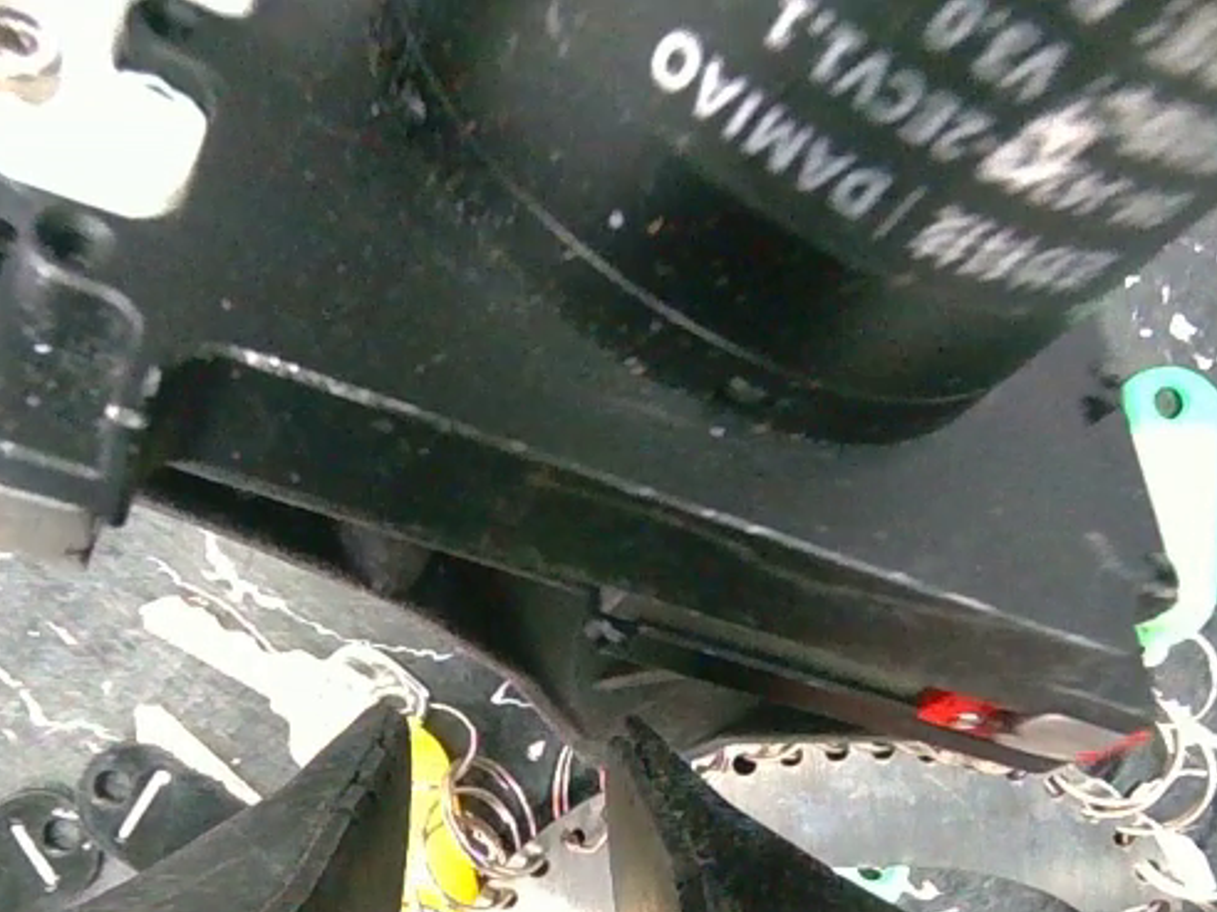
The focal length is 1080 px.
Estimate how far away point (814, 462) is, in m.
0.069
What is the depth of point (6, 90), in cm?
6.1
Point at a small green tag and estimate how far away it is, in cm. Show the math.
Pixel: (1178, 412)
Opposite edges: (1174, 367), (1191, 636)
Span in pixels = √((1191 - 1174)² + (636 - 367)²) = 270 px
Physical span ≈ 4.8 cm
Distance from the camera = focal length · physical span / span in pixels = 1080 · 4.8 / 270 = 19.2 cm
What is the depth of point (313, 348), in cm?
5.6
